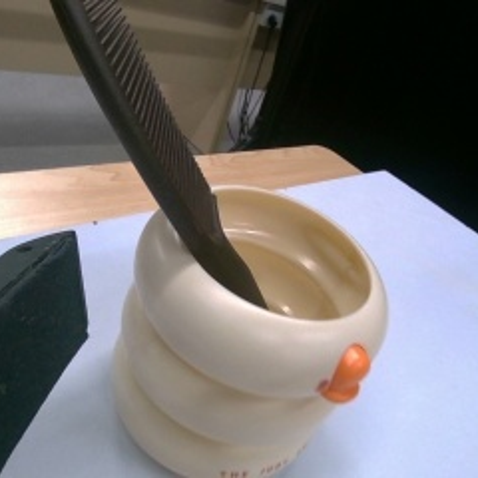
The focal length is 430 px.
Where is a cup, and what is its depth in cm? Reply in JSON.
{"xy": [238, 373], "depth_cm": 14.1}
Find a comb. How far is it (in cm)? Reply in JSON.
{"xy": [96, 40], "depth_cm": 10.4}
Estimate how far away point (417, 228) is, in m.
0.456
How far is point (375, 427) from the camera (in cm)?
23.9
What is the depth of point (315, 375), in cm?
14.0
